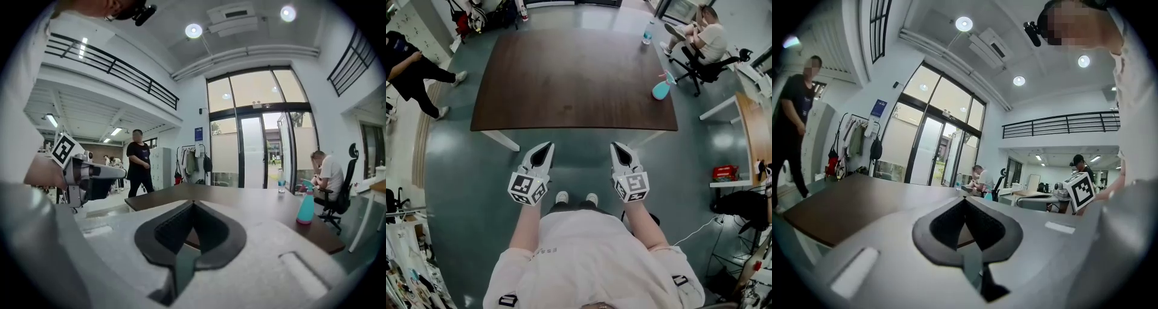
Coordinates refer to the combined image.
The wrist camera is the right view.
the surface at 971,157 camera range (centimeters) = 381
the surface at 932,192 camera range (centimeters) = 78
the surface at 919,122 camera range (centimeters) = 254
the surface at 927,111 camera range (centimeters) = 260
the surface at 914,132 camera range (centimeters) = 248
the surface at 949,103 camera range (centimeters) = 311
